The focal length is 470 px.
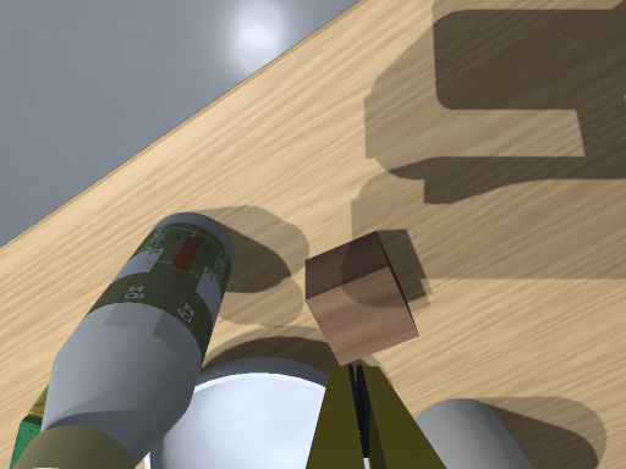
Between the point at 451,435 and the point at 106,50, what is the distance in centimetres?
112.3

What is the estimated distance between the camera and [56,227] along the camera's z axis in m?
0.25

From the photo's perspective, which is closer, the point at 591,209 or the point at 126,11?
the point at 591,209

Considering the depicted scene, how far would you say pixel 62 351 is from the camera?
151 mm

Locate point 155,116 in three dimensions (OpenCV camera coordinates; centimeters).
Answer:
(-38.3, -28.8, 114.4)

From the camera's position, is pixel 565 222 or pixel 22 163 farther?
pixel 22 163

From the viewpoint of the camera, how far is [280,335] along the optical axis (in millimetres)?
277

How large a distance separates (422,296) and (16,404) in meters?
0.26

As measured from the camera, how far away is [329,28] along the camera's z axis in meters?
0.21

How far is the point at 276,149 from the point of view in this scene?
9.17 inches

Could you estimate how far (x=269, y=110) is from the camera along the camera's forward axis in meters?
0.23

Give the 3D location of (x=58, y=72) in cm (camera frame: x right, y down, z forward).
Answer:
(-59.8, -38.0, 110.1)

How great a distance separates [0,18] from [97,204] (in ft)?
3.63

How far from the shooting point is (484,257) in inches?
10.17

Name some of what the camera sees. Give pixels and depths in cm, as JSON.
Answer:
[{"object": "bowl", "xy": [246, 418], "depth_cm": 29.8}, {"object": "bottle", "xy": [136, 351], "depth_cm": 14.6}, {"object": "cube", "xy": [357, 299], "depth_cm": 21.9}]

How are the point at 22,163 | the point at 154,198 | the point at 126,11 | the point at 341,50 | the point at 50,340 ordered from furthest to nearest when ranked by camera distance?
the point at 22,163 → the point at 126,11 → the point at 50,340 → the point at 154,198 → the point at 341,50

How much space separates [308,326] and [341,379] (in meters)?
0.17

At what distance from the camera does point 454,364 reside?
288mm
